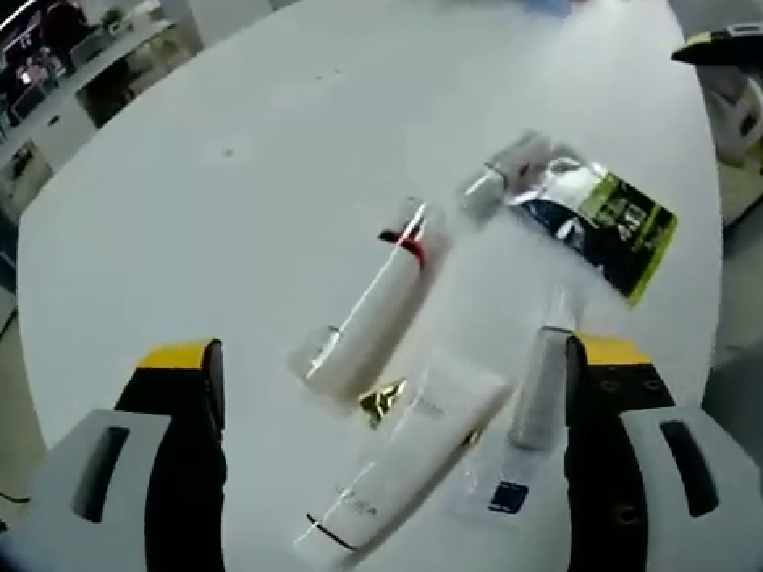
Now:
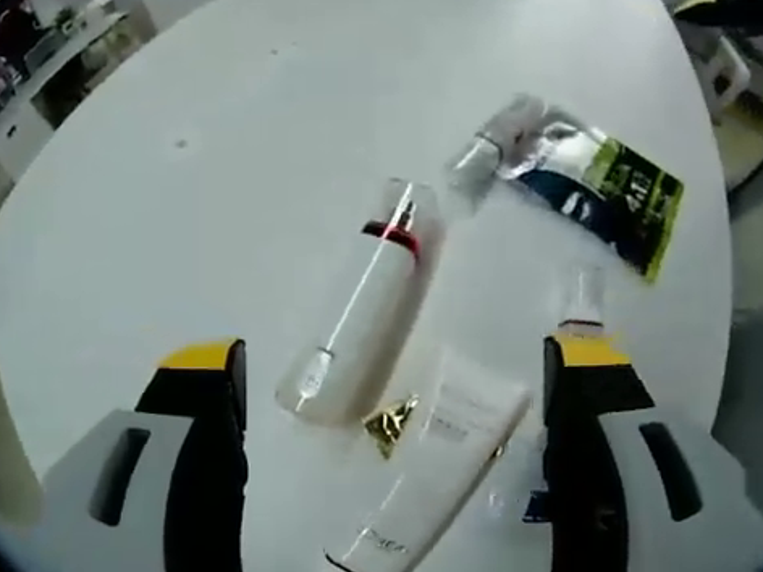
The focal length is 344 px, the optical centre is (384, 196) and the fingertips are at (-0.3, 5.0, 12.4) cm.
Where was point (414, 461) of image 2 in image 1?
[397, 433]
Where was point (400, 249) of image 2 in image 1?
[409, 256]
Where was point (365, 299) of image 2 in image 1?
[376, 293]
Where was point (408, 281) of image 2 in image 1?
[412, 285]
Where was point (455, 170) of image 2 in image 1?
[464, 195]
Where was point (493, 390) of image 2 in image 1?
[473, 380]
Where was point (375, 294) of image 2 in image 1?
[384, 291]
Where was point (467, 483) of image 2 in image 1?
[441, 462]
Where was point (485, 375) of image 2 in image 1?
[468, 367]
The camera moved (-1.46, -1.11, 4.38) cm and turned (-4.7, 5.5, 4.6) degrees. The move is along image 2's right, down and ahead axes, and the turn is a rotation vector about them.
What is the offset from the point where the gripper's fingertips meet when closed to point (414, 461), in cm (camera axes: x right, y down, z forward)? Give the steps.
Same point in image 1: (397, 433)
Lens distortion: too large to triangulate
Depth by eye: about 14.2 cm
Right of the camera: about 1.6 cm
Down from the camera: about 14.0 cm
Offset = (right, down, depth) - fingertips = (1.6, 14.0, 14.2) - (-0.3, 5.0, 12.4) = (1.9, 9.0, 1.8) cm
Between the fingers? no
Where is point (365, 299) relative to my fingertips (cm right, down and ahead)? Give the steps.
Same point in image 1: (376, 293)
Lens distortion: small
Corrected for the turn = (376, 293) rotated by (4.7, -5.5, -4.6) degrees = (350, 265)
Shift in y = 265 - 299 = -34 px
Pixels from centre = 265 - 196 = 69 px
Depth = (focal length * move down - pixels from centre * move ahead) / shift = (344 * (-1.11) - 69 * 4.38) / (-34) = (-381.84 - 302.22) / (-34) = -684.06 / (-34) = 20.1 cm
Right of the camera: about -1.2 cm
Down from the camera: about 6.2 cm
Offset = (right, down, depth) - fingertips = (-1.2, 6.2, 20.1) - (-0.3, 5.0, 12.4) = (-0.9, 1.2, 7.7) cm
Between the fingers? no
